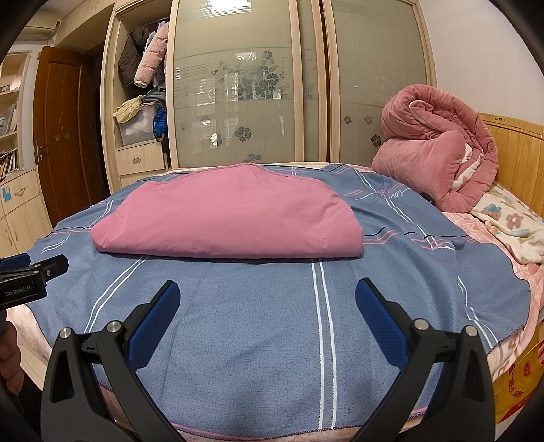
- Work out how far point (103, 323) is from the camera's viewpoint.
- 18.6 centimetres
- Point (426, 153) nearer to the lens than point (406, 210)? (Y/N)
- N
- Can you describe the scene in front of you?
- I'm looking at a bedroom with a large bed covered in a blue spread with white and pink lines, and a smooth pink piece of bedding lies across it. A bundled pink quilt and a patterned pillow are near the wooden headboard on the right. Behind the bed is a big wardrobe with flower-patterned glass panels and an open section holding clothes, and black gripper parts show at the edges of the view.
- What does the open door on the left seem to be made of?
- It seems to be made of dark brown wood.
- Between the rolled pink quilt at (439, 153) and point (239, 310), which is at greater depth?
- the rolled pink quilt at (439, 153)
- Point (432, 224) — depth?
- 42.5 centimetres
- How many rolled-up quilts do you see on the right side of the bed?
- Just one
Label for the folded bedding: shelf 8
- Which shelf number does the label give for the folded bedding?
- The label says the folded bedding goes on shelf 8.
